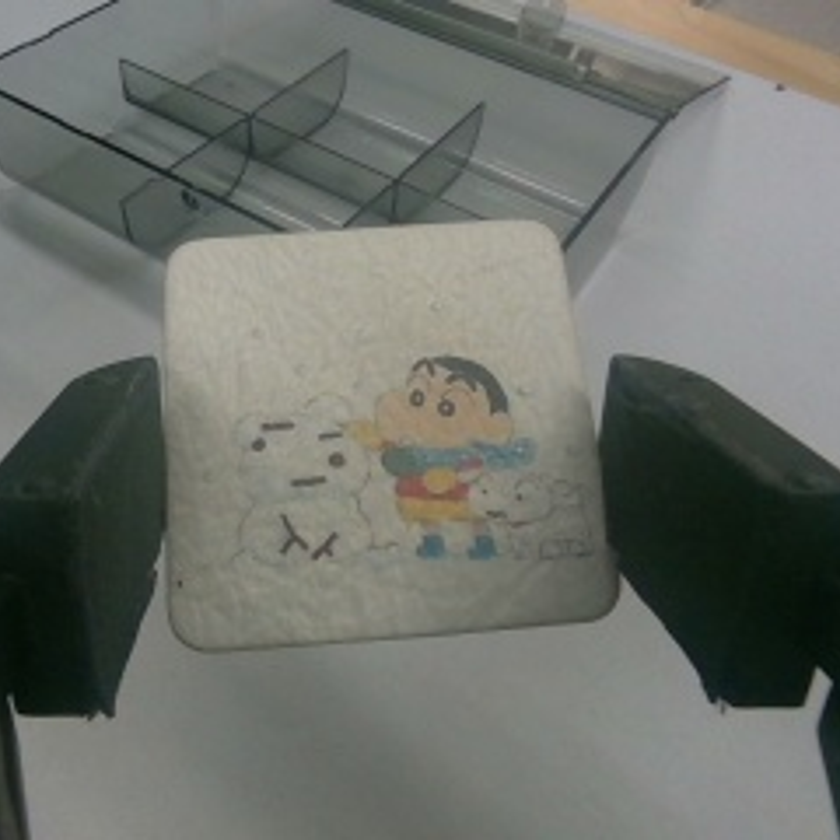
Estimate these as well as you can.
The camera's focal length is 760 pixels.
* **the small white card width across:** 2.0 inches
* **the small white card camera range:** 3.5 inches
